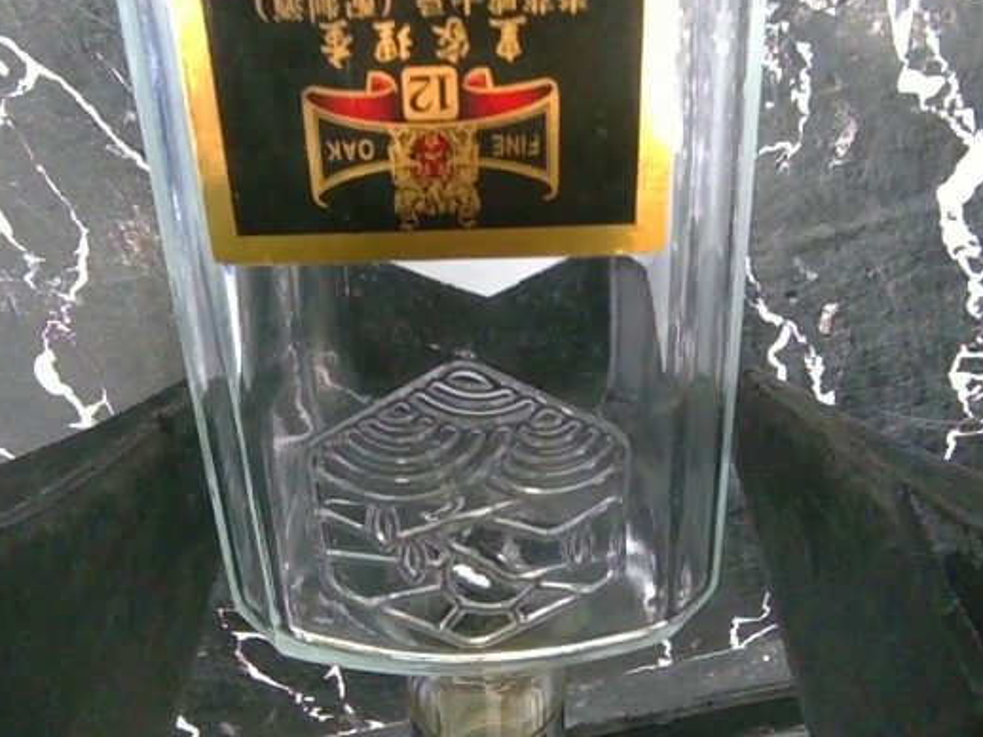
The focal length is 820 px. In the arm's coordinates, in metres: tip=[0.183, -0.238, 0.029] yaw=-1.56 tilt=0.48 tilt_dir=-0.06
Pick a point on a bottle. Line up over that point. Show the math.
Bottle: pixel (441, 6)
Spot straight below the gripper: (486, 354)
Gap right in the picture ≈ -0.005 m
Gap up in the picture ≈ 0.069 m
Picture right, in the arm's axes = (cos(yaw), sin(yaw)) = (cos(-1.56), sin(-1.56)) = (0.011, -1.000)
Picture up, in the arm's axes = (-sin(yaw), cos(yaw)) = (1.000, 0.011)
Move = gap right × picture right + gap up × picture up = -0.005 × (0.011, -1.000) + 0.069 × (1.000, 0.011) = (0.069, 0.006) m
New position = tip + move = (0.183, -0.238) + (0.069, 0.006) = (0.252, -0.232) m
Distance to move = √(0.069² + 0.006²) = 0.069 m
Lined up already (within 0.02 m)? 0.069 ≥ 0.02, so no
